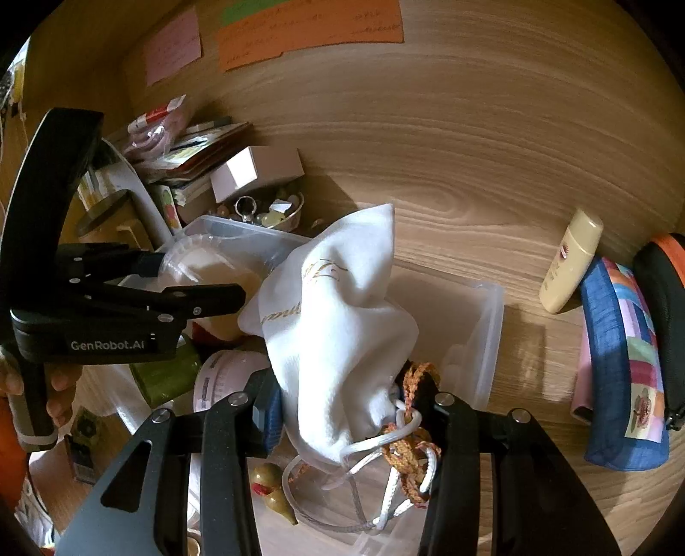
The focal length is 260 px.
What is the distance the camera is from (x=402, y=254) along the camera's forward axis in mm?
272

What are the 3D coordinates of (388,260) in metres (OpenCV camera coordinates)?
(0.018, -0.009, 0.094)

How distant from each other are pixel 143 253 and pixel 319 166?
19.2 cm

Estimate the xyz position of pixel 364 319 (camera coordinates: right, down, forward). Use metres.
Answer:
(0.008, 0.011, 0.081)

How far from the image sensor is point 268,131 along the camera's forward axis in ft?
0.830

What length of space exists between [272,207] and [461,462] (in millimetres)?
250

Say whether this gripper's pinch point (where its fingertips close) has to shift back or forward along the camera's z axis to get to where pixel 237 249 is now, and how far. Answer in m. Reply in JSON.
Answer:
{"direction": "forward", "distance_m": 0.092}

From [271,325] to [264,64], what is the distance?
265 mm

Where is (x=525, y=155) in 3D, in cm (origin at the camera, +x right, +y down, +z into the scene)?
(15.7, -10.7, 16.0)

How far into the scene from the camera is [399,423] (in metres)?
0.077

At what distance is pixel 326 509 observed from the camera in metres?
0.113

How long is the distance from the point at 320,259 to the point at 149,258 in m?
0.147

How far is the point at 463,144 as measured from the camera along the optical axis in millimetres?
183

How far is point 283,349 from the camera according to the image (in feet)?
0.293

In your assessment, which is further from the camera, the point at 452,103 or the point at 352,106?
the point at 352,106

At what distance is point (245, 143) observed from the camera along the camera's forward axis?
0.891 feet

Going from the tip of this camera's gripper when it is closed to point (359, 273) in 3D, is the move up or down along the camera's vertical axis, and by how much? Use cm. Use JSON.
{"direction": "up", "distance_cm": 4.0}

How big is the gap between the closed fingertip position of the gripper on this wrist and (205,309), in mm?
77

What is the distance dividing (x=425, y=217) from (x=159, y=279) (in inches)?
9.57

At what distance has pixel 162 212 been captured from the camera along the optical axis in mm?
247

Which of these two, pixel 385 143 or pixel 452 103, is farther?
pixel 385 143

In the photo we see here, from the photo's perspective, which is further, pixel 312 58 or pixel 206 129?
pixel 206 129

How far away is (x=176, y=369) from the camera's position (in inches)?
5.80

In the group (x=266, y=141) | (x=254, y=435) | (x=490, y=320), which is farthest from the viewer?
(x=266, y=141)

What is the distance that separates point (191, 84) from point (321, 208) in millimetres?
257

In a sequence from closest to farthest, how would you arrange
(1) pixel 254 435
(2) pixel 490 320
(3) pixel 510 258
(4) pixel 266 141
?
1. (1) pixel 254 435
2. (2) pixel 490 320
3. (3) pixel 510 258
4. (4) pixel 266 141

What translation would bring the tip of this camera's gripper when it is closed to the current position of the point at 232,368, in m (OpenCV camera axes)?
(-0.059, 0.010, 0.003)
